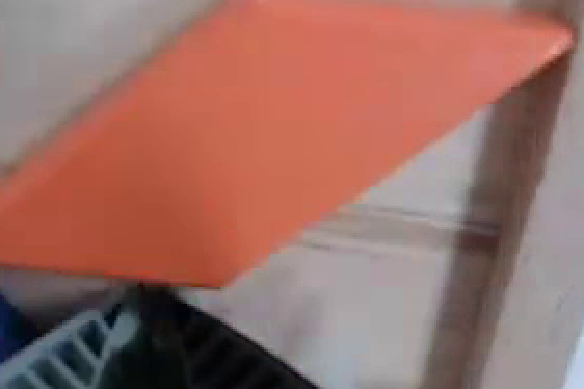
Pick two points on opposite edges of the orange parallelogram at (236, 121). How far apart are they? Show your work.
Actual span ~ 2.8 cm
Edges: (178, 35), (308, 226)
Span in pixels = sqrt((308 - 178)**2 + (226 - 35)**2) = 231 px
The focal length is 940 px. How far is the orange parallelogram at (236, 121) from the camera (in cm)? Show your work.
Distance from the camera = focal length * actual span / span in pixels = 940 * 2.8 / 231 = 11.4 cm
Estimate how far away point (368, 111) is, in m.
0.107
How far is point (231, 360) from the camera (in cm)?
10.9
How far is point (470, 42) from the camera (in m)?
0.103
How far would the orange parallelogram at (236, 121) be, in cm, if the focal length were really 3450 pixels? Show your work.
Distance from the camera = focal length * actual span / span in pixels = 3450 * 2.8 / 231 = 41.8 cm
